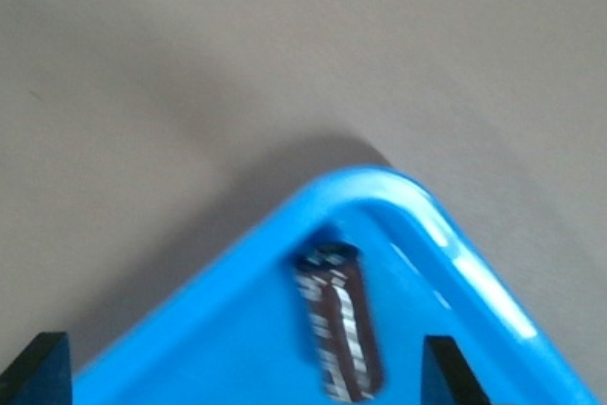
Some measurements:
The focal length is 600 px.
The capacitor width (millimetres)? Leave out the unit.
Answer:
25
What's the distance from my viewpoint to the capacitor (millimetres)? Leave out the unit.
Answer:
240
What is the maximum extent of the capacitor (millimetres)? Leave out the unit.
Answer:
66
